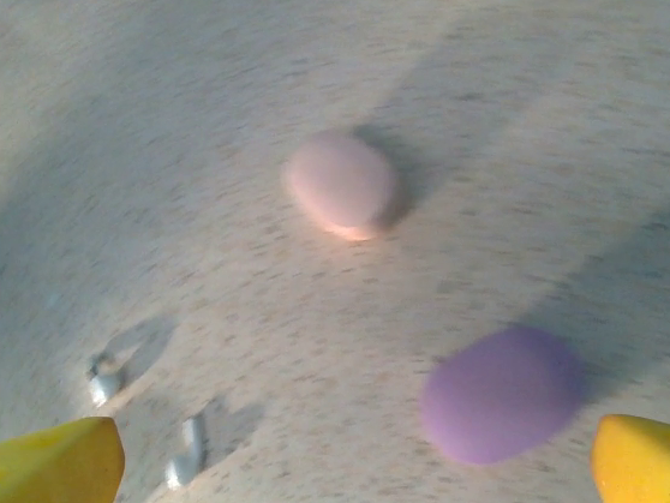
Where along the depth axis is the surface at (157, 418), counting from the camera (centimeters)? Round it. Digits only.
25
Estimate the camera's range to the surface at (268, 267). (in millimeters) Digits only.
248
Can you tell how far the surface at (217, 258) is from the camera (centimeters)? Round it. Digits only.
26
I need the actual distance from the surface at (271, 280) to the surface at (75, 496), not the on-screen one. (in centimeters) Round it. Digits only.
17
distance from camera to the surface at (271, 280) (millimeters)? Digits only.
245
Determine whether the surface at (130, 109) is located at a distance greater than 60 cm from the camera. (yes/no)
No
